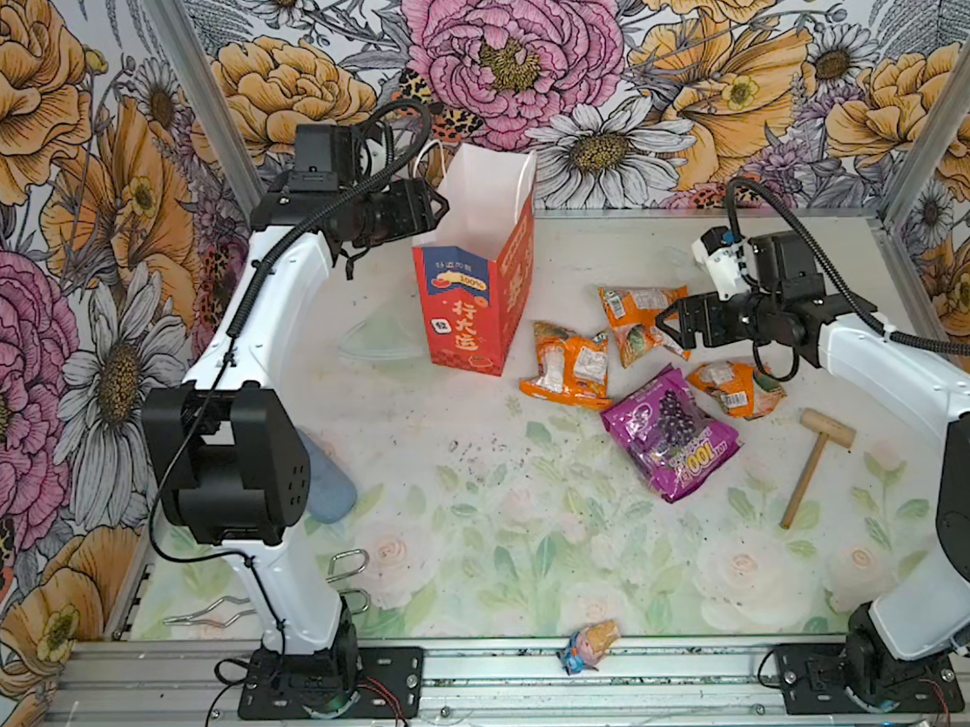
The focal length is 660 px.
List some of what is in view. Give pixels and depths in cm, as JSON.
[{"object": "wooden mallet", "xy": [828, 428], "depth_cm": 94.2}]
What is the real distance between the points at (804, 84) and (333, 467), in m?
0.924
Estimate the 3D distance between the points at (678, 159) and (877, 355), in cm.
65.8
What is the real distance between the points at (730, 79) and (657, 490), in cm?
64.3
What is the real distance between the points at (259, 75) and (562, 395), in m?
0.692
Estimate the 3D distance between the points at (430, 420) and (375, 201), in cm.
36.3
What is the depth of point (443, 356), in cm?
99.8
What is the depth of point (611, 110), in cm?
110.5
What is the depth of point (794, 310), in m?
0.684
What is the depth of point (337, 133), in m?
0.694
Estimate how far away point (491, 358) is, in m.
0.984
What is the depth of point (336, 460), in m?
0.934
